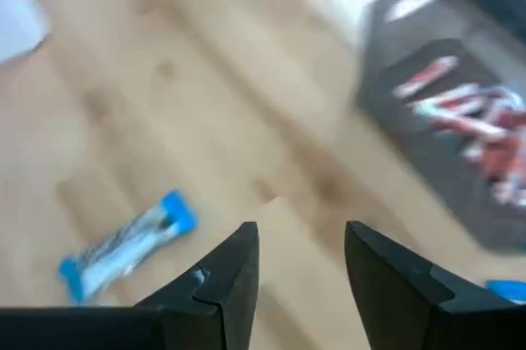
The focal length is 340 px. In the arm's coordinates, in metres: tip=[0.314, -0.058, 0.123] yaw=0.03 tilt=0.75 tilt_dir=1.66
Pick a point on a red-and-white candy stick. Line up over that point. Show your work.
Red-and-white candy stick: at (473, 127)
Going straight down, the gripper lands at: (304, 281)
Error right in the image ≈ 0.125 m
Error up in the image ≈ 0.105 m
Image right, in the arm's axes = (cos(yaw), sin(yaw)) = (cos(0.03), sin(0.03)) = (1.000, 0.030)
Image up, in the arm's axes = (-sin(yaw), cos(yaw)) = (-0.030, 1.000)
Move = error right × image right + error up × image up = 0.125 × (1.000, 0.030) + 0.105 × (-0.030, 1.000) = (0.122, 0.109) m
New position = tip + move = (0.314, -0.058) + (0.122, 0.109) = (0.436, 0.051) m
Length of the move = √(0.122² + 0.109²) = 0.164 m
Lined up before moving (within 0.02 m)? 0.164 ≥ 0.02, so no
